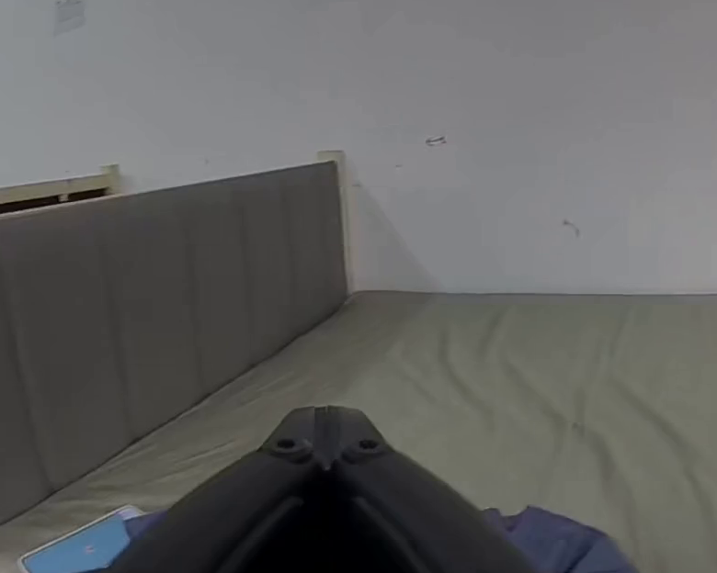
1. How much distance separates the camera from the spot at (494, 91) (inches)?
Approximately 47 in.
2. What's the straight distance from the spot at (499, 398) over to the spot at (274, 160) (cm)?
approx 97 cm
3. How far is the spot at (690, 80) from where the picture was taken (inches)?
I'd say 39 in.
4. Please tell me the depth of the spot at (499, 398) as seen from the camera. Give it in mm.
Roughly 797 mm.
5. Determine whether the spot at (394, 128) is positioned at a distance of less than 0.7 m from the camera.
no
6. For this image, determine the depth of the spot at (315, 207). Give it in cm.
121 cm.
